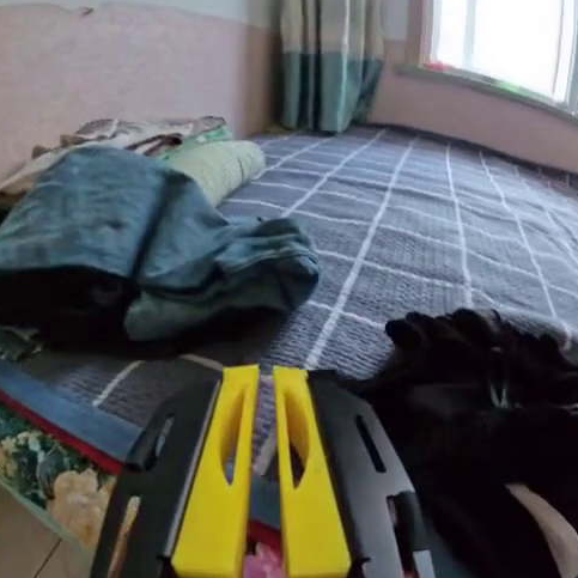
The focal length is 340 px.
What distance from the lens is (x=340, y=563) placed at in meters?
0.052

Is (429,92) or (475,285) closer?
(475,285)

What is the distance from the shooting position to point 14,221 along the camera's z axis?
0.364 m

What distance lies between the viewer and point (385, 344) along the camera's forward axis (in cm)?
41.1

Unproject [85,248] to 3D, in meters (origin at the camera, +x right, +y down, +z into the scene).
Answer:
(-0.244, -0.060, 0.369)

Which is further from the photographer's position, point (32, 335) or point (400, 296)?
point (400, 296)

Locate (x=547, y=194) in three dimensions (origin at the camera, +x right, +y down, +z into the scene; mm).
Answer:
(1150, -488, 1268)

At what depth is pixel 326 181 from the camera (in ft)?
3.223

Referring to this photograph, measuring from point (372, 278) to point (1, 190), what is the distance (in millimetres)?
741

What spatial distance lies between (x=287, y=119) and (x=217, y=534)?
1988 mm

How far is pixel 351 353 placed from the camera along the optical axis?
0.386m

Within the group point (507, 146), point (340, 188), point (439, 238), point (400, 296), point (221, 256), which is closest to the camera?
point (221, 256)

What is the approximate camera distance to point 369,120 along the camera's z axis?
1.914m

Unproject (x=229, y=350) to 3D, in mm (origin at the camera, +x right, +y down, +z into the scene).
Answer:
(-69, 69, 378)

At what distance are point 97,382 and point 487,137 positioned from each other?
7.127 ft

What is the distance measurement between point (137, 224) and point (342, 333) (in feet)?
1.002

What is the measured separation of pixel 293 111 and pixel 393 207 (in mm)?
1221

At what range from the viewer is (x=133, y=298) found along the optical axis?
0.381 metres

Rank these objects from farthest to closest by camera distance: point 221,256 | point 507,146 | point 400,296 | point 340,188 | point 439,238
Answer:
1. point 507,146
2. point 340,188
3. point 439,238
4. point 400,296
5. point 221,256

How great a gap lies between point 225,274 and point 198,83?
1.248 m

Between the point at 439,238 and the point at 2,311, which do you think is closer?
the point at 2,311

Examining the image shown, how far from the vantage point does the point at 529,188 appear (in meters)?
1.282

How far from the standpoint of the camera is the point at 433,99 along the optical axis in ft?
5.651
